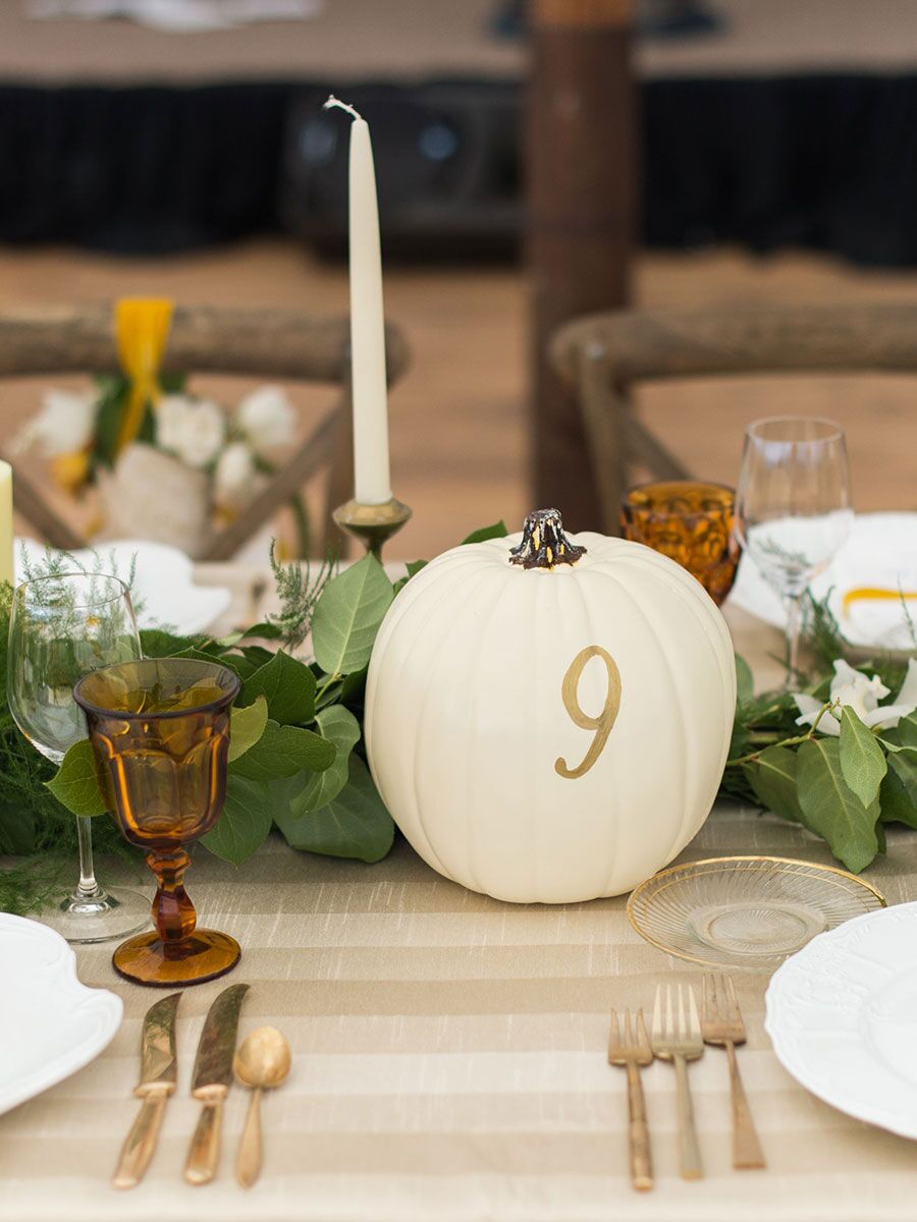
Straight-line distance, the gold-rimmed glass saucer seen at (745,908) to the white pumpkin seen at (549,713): 0.17m.
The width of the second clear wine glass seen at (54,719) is 0.08m.
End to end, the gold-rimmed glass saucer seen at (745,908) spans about 0.15m.
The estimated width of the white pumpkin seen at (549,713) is 0.21m.
